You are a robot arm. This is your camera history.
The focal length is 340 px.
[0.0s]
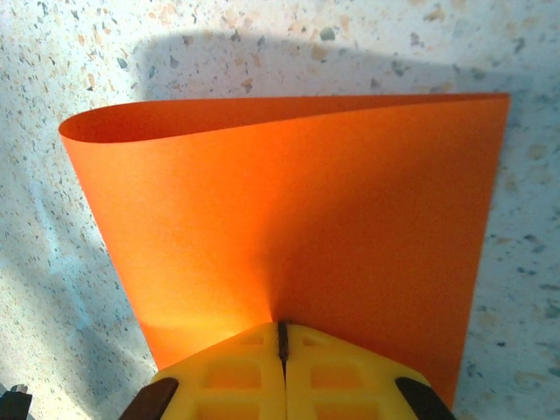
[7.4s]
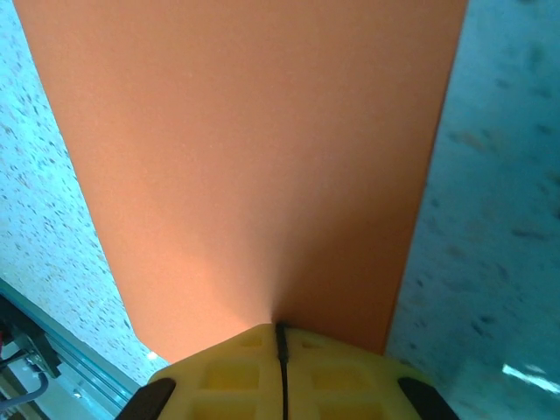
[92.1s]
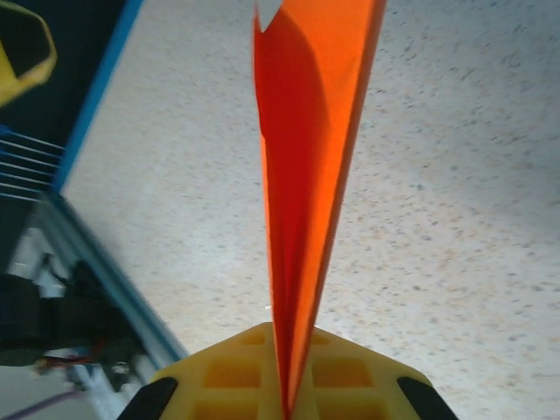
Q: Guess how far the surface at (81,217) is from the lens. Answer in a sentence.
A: I'd estimate 53.4 cm.
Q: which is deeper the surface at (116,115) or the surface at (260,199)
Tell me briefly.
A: The surface at (116,115), by depth.
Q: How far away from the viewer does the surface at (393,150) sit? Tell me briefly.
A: Roughly 27.3 cm.
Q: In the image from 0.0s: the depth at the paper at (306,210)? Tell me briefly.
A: 7.1 cm, roughly.
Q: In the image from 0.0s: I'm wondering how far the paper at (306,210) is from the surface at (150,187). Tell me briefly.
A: Approximately 4.2 cm.
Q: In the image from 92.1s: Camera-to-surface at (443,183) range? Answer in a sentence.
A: The surface at (443,183) sits about 24.8 cm away.
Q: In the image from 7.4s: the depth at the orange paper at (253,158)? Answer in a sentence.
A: The camera is 6.8 cm from the orange paper at (253,158).
